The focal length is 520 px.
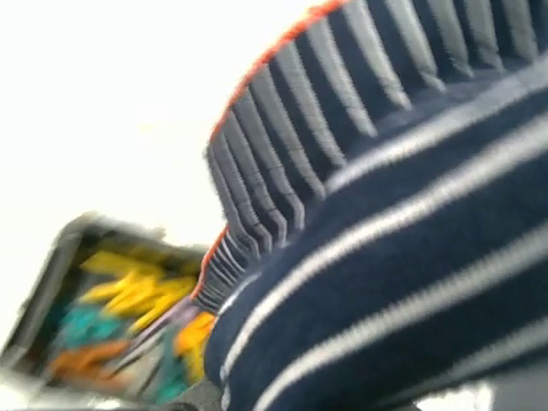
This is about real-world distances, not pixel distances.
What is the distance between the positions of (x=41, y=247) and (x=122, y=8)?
268mm

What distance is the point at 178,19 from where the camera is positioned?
1.870ft

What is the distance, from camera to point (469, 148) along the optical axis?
71 millimetres

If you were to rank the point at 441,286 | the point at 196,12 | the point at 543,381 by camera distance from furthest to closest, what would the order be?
the point at 196,12 > the point at 543,381 > the point at 441,286

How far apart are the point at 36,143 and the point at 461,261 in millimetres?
492

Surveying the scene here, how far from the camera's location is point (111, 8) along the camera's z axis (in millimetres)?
564

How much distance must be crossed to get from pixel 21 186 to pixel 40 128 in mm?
60

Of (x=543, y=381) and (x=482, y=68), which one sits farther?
(x=543, y=381)

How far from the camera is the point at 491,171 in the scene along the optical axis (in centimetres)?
6.8

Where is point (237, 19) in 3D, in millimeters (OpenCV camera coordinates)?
(-39, -206, 581)

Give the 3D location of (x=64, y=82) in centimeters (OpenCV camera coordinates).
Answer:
(-20.0, -11.8, 52.2)

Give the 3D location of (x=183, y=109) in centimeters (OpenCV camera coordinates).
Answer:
(-8.8, -9.6, 52.8)

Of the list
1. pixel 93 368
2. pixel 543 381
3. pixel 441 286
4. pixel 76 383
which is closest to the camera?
pixel 441 286

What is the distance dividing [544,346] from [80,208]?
1.503 feet

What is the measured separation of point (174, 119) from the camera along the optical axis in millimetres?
522

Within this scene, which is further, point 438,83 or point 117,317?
point 117,317

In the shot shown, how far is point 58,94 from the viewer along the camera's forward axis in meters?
0.517

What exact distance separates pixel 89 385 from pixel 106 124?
24.2cm

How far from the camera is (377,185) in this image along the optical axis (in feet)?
0.255

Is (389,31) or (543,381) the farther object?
(543,381)

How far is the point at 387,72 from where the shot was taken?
0.082m

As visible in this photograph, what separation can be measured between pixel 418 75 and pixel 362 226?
0.086ft

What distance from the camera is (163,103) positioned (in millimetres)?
528
